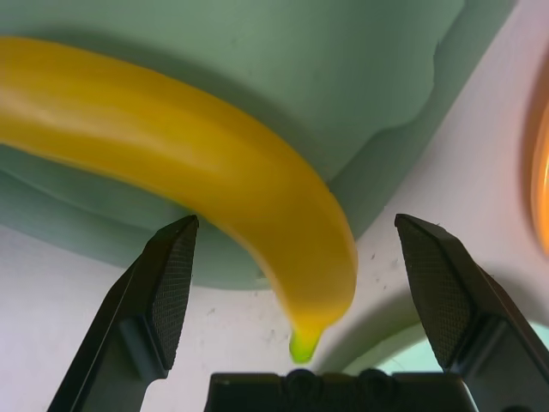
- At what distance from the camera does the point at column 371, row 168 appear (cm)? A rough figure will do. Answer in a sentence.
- Measured from the camera, the point at column 371, row 168 is 15 cm away.
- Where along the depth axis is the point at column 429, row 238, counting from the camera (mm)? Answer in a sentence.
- From the viewpoint of this photo, the point at column 429, row 238 is 102 mm away.
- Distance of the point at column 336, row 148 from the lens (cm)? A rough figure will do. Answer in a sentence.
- The distance between the lens and the point at column 336, row 148 is 14 cm.
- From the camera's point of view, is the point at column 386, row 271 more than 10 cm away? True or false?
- True.
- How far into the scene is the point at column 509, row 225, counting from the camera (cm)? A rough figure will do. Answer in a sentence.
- The estimated depth of the point at column 509, row 225 from the camera is 17 cm.
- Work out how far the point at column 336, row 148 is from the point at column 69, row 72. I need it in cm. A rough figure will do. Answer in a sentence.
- distance from the point at column 336, row 148 to the point at column 69, row 72 is roughly 10 cm
